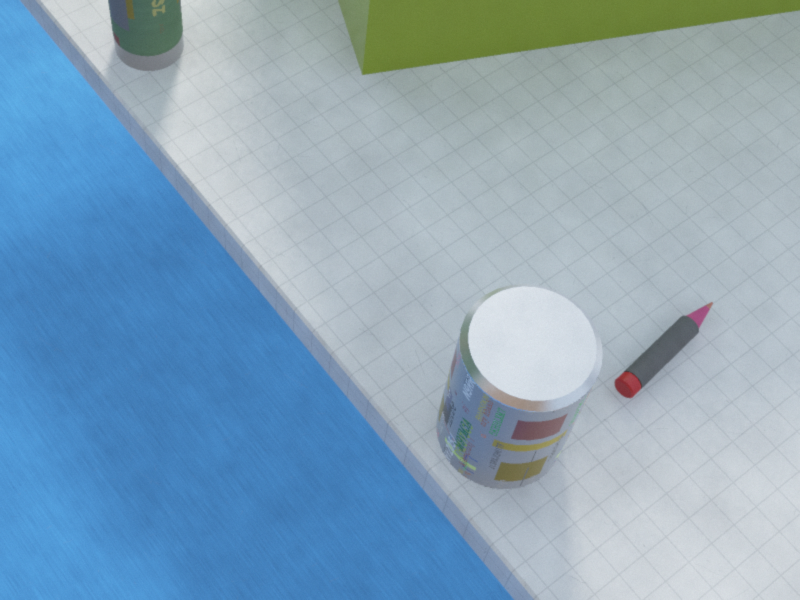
the depth at the marker seen at x=660, y=352? approx. 770 mm
Depth of the can seen at x=516, y=385 from the viewer? approx. 641 mm
Looking at this photo, what's the depth of the spot at x=594, y=211? approx. 836 mm
Depth of the spot at x=479, y=288 from the viewer? approx. 798 mm
The spot at x=218, y=378 is how far from the camera? approx. 1437 mm
